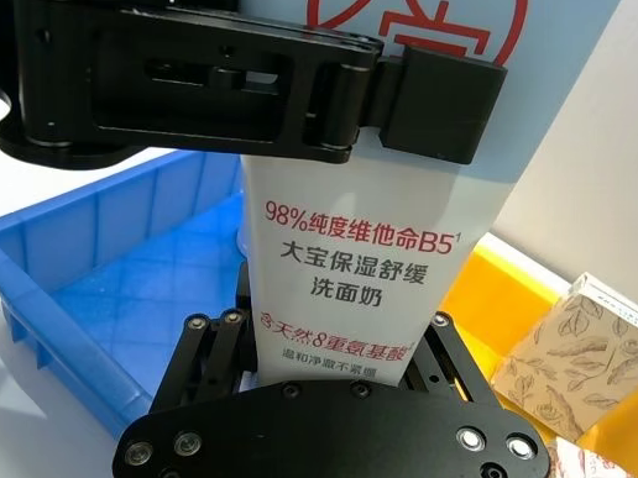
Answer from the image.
From the viewpoint of this photo, the point at (22, 288) is 0.213 metres away.
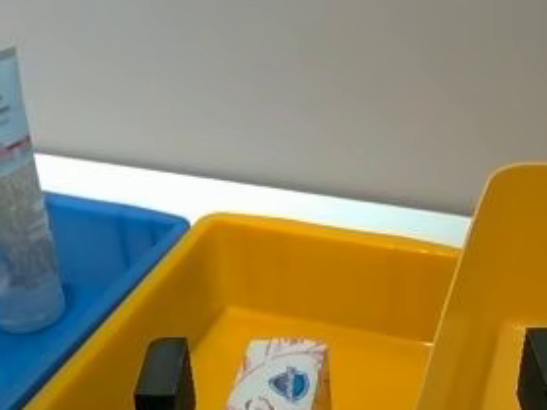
From the viewpoint of this photo, the point at (471, 305) is 0.381 metres away.
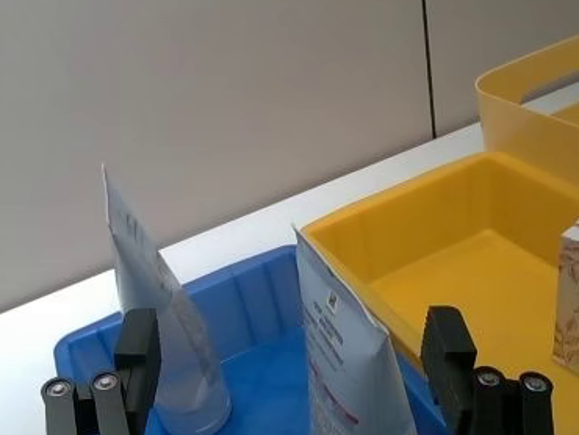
From the viewpoint of this photo, the point at (158, 219) is 0.512 metres away.
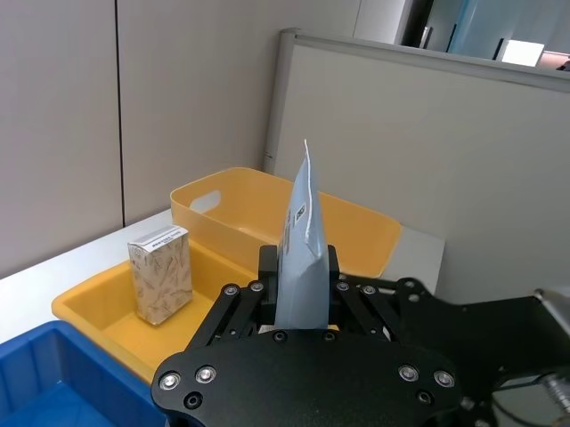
From the viewpoint of this photo, the point at (260, 384) is 0.108 metres away.
